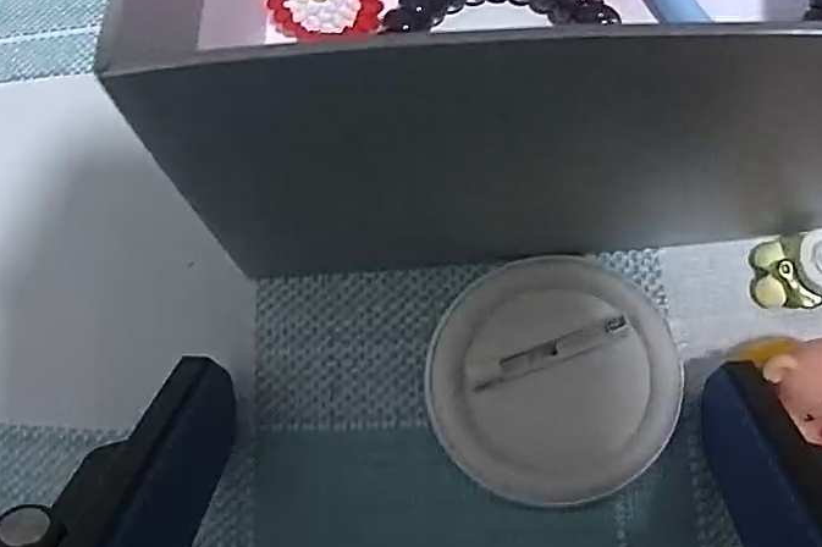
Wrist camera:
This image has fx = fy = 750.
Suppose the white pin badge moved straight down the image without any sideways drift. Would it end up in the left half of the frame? No.
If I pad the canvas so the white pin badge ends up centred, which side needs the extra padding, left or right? Right.
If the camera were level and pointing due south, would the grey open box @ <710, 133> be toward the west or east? West.
